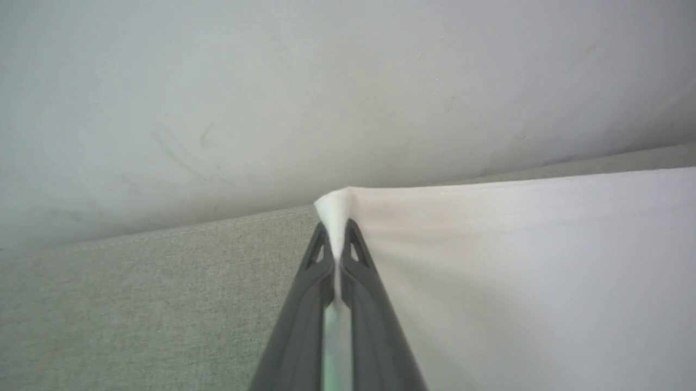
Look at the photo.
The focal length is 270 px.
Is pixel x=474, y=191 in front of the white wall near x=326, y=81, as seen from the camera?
Yes

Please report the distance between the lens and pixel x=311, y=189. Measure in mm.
Roughly 341 mm

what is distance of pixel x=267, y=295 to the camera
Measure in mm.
Roughly 162 mm

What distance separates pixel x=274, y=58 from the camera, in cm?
Roughly 20 cm

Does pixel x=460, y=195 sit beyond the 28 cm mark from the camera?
No

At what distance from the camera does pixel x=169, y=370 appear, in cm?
Roughly 14 cm

